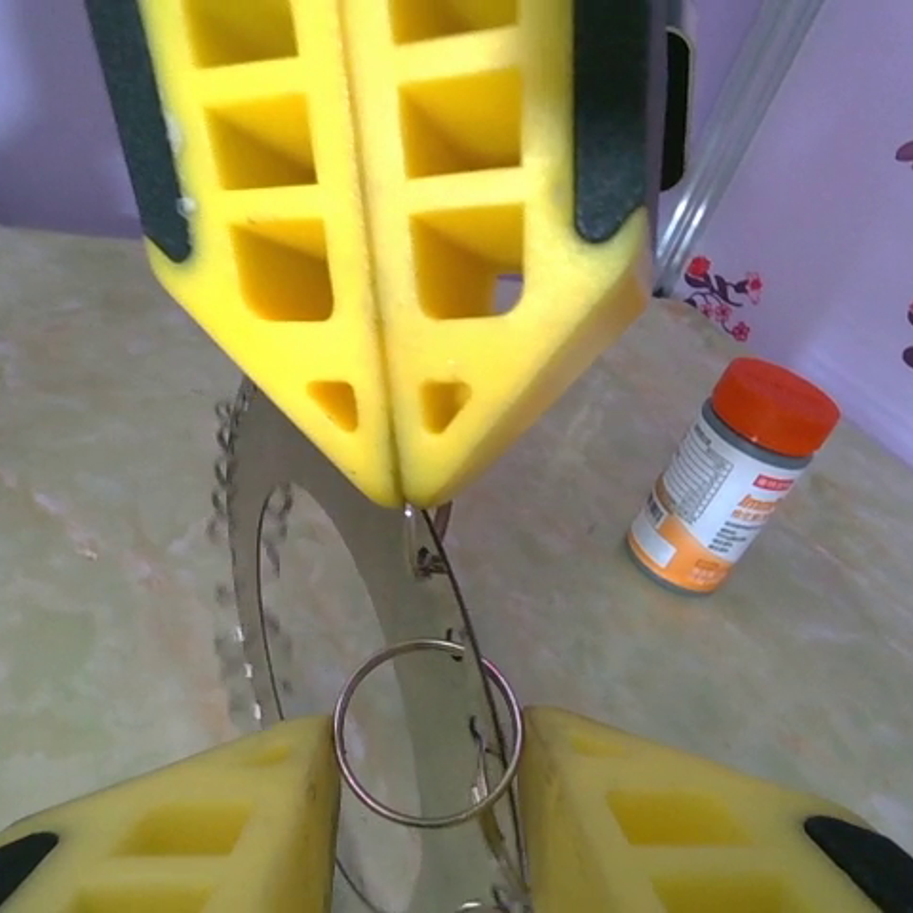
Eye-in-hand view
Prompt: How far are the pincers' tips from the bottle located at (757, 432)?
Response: roughly 11in

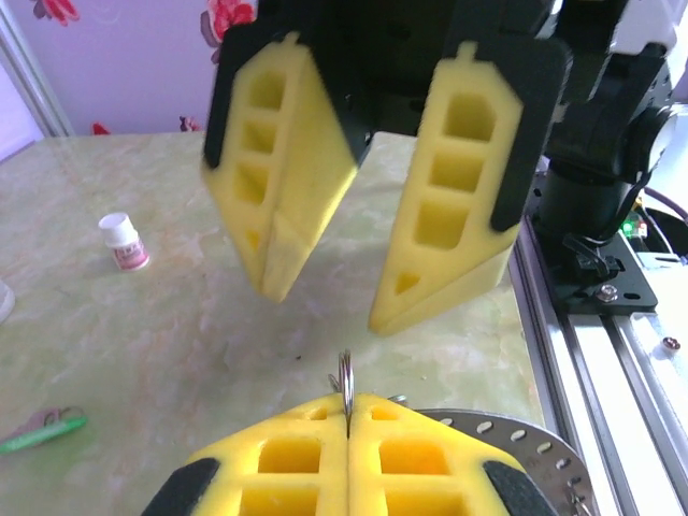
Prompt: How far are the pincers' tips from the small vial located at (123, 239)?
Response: roughly 14in

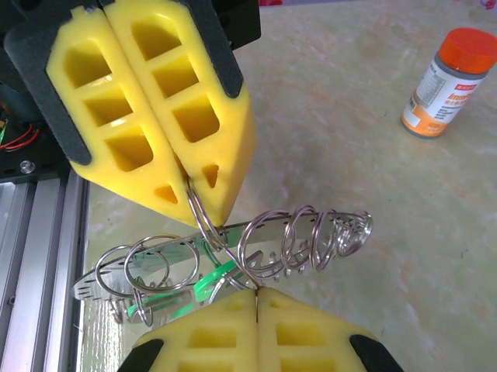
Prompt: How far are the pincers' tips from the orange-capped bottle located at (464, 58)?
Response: roughly 12in

